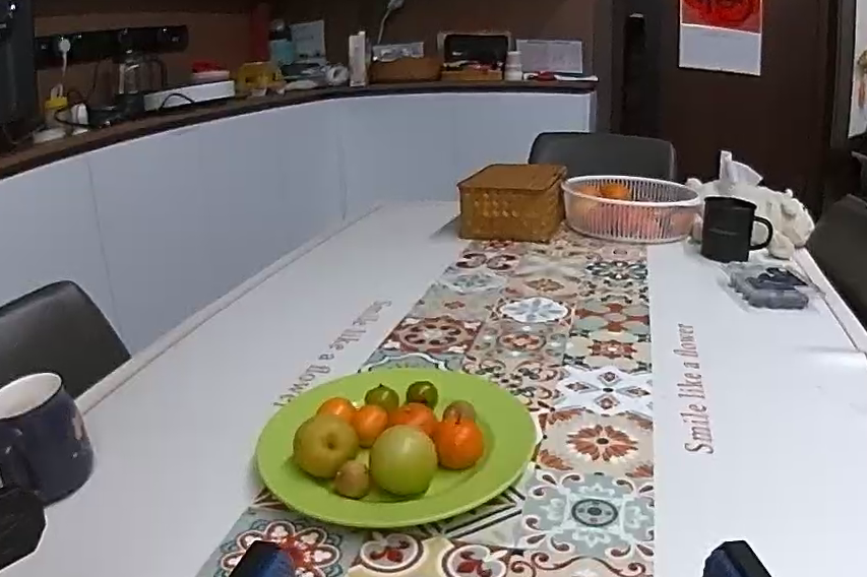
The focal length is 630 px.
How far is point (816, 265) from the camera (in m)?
0.954
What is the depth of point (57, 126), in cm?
118.5
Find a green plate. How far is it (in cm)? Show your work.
Location: (509, 429)
Edge pixels: (256, 458), (536, 436)
Size in the image = √((536 - 256)² + (458 - 436)²) = 281 px
Real size ≈ 21.8 cm
Distance = focal length × real size / size in the image = 630 × 21.8 / 281 = 48.9 cm
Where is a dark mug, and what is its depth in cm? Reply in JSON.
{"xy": [41, 443], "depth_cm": 39.9}
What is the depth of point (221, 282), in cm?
155.1
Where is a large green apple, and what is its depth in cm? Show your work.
Location: (401, 456)
Edge pixels: (404, 426), (404, 496)
Size in the image = 496 - 426 = 70 px
Real size ≈ 4.9 cm
Distance = focal length × real size / size in the image = 630 × 4.9 / 70 = 44.1 cm
